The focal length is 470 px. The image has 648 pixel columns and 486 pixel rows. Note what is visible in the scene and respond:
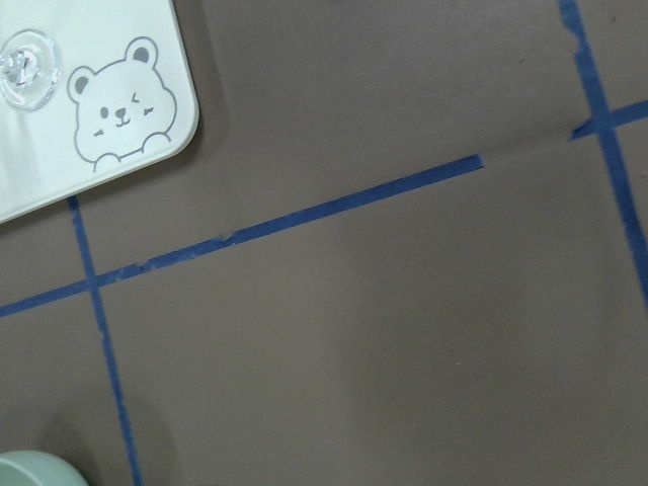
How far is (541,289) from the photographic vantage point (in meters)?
0.29

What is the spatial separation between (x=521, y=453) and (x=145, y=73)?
39.0 centimetres

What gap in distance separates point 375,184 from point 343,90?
0.07 metres

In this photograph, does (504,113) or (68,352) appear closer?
(504,113)

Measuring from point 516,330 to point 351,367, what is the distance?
114 mm

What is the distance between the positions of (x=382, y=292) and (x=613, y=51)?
0.20m

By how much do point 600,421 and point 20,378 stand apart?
46.8 cm

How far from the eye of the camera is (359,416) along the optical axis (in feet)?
1.09

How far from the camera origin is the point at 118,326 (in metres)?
0.39

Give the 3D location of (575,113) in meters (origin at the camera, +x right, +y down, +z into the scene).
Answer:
(0.154, -0.078, 0.287)

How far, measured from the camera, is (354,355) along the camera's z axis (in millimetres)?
332

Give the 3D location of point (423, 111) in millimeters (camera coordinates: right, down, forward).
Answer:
(66, -87, 314)

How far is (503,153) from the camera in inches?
11.80

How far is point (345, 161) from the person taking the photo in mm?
331

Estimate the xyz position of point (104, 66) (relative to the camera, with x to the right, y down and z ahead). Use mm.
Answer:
(-183, -145, 387)

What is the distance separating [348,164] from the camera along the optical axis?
0.33 meters

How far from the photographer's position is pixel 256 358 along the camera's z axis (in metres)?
0.35

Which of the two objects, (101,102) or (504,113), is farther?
(101,102)

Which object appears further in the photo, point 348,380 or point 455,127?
point 348,380

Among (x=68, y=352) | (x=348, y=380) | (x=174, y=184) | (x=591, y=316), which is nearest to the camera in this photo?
(x=591, y=316)

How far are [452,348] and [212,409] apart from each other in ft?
0.63

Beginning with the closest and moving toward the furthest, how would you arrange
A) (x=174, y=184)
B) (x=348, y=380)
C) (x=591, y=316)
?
(x=591, y=316)
(x=348, y=380)
(x=174, y=184)

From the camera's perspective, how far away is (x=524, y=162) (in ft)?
0.97
